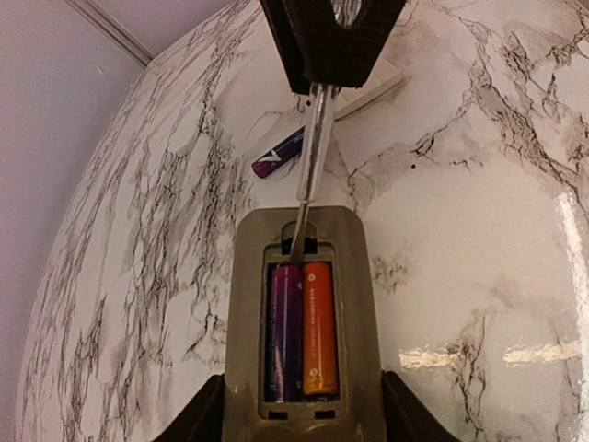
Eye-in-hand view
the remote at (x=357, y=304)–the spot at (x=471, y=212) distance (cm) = 5.7
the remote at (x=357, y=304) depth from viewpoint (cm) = 9.4
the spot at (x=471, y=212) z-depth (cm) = 10.6
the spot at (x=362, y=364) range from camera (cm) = 8.3
